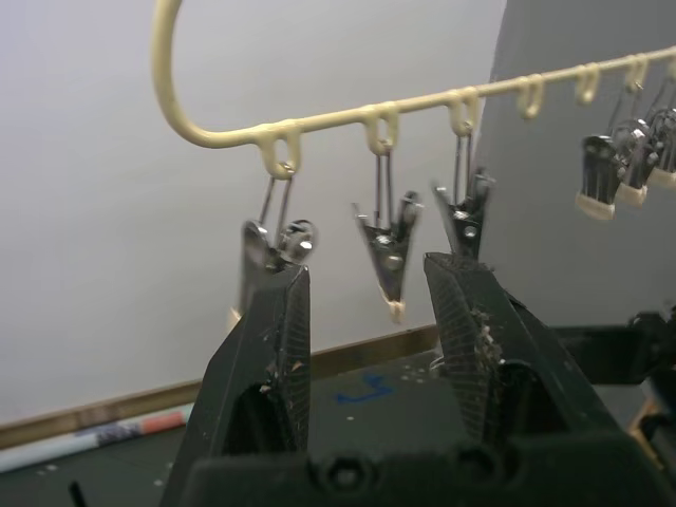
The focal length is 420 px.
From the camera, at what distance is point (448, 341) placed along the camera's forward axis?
8.4cm

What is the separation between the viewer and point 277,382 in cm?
6.5

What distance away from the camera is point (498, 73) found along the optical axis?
853 millimetres

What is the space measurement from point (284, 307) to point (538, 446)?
1.84 inches

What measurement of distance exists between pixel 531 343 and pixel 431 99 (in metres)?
0.190

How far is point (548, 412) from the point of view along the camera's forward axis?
0.062 meters

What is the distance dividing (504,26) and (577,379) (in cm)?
94.8

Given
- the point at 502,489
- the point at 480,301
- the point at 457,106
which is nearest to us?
the point at 502,489

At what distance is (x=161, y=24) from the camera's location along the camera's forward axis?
0.153 metres

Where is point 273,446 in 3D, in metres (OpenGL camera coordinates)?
(-0.011, -0.032, -0.067)

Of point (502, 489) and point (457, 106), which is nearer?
point (502, 489)

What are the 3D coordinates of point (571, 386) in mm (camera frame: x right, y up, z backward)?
(35, -20, -62)

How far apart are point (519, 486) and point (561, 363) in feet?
0.076

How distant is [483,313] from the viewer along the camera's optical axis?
0.238ft

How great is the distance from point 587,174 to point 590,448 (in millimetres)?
230

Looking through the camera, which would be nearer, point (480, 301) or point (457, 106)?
point (480, 301)

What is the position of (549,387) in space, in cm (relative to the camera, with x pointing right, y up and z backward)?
(3.2, -2.0, -6.2)

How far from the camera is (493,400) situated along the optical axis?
0.216 ft

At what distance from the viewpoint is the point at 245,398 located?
0.211ft

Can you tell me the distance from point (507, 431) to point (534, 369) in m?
0.011

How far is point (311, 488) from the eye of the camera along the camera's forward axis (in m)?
0.052

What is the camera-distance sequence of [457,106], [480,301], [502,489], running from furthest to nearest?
1. [457,106]
2. [480,301]
3. [502,489]

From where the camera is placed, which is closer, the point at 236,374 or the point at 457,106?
the point at 236,374
